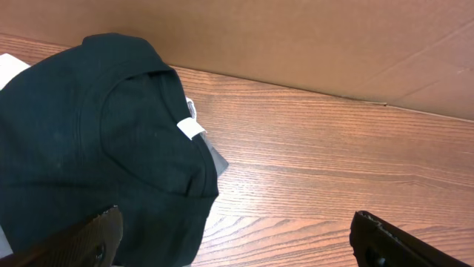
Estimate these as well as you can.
Which way is the black T-shirt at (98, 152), left or right of the gripper jaws? Use a full sentence. Answer: For alignment with the black T-shirt, the direction of travel is left.
Is the black T-shirt still farther away than 250 mm along the line the tool tip is pointing? Write 1 for yes and 0 for no. Answer: 0
